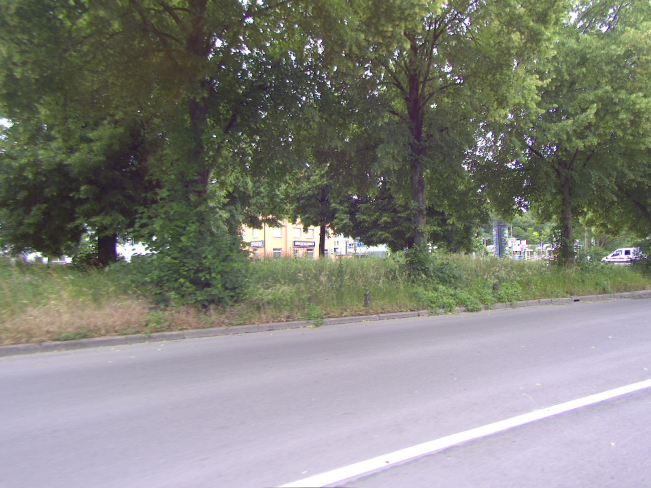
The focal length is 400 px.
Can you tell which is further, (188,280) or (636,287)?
(636,287)

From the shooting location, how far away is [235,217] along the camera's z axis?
2427cm

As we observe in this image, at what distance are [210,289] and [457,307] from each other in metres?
6.49

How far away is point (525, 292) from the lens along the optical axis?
12541 millimetres

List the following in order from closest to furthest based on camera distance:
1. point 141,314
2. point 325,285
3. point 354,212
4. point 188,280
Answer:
point 141,314, point 188,280, point 325,285, point 354,212

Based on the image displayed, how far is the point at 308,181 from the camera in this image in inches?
1167

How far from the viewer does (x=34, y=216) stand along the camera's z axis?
41.4 ft

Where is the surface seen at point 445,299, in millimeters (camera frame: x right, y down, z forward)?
(3113, 1383, 10509)

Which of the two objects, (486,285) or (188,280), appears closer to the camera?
(188,280)

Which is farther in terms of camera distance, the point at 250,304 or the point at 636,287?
the point at 636,287

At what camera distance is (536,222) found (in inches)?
951

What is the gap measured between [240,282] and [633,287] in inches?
607

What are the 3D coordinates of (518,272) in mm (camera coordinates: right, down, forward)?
(6526, 923, 13756)

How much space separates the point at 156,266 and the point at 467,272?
10.3 metres

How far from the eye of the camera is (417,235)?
12.9 metres

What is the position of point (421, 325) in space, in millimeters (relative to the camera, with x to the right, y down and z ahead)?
(1983, 1618, 8320)

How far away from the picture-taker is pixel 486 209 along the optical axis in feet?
61.4

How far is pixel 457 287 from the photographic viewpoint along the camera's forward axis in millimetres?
12040

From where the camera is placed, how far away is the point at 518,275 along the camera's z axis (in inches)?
519

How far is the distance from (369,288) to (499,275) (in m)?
5.10

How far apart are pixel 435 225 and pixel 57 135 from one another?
21.1 metres

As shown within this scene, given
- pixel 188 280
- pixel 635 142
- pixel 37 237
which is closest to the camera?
pixel 188 280

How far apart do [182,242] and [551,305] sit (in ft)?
33.3
